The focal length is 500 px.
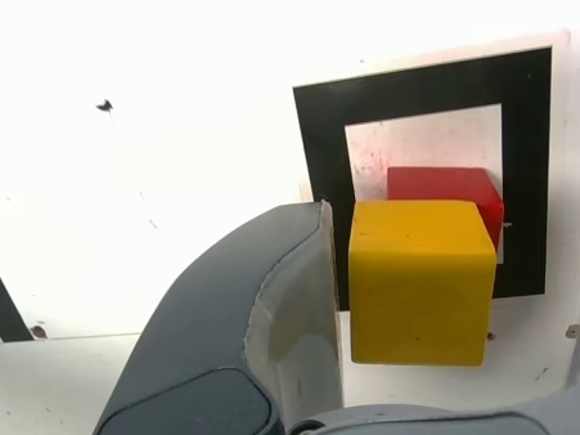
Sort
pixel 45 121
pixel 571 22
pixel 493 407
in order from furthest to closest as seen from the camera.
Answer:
pixel 493 407 > pixel 45 121 > pixel 571 22

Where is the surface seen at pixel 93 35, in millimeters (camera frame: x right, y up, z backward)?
(-78, 72, -210)

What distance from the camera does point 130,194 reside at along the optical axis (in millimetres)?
235

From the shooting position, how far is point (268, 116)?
21.0cm

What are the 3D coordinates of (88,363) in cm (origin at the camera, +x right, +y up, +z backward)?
(-11.3, -8.2, -28.3)

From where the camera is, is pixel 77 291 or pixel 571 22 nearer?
pixel 571 22

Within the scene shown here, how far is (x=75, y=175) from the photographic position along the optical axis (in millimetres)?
236

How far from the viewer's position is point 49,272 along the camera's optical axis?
26.1 centimetres

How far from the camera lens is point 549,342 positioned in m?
0.23

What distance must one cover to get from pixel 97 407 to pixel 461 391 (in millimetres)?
209

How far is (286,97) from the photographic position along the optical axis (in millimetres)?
206

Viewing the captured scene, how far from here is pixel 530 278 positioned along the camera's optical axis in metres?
0.22

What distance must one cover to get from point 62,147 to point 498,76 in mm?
186

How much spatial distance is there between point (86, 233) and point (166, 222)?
4.2 centimetres

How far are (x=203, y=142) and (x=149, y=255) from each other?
6.5 centimetres

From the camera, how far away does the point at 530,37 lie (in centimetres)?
18.2

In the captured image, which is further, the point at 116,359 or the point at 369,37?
the point at 116,359

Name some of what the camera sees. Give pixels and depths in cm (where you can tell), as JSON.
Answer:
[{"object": "yellow cube", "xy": [421, 281]}, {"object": "red cube", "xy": [437, 185], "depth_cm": 19.1}]
